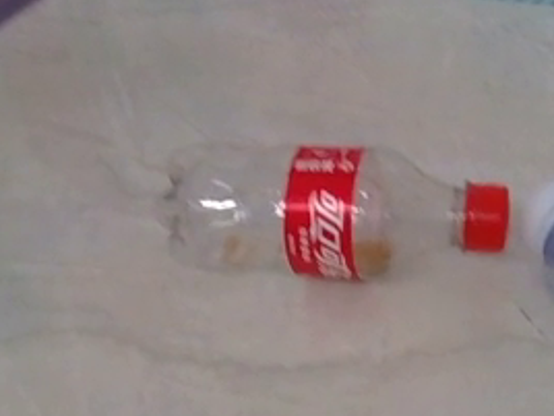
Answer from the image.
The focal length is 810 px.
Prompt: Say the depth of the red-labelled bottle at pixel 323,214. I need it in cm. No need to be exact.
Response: 35 cm

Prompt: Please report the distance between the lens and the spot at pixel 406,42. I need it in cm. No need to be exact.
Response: 55 cm

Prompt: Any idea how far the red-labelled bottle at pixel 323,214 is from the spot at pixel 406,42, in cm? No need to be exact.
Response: 23 cm

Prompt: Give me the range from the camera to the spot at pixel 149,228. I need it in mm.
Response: 452 mm

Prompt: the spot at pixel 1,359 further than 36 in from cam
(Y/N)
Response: N

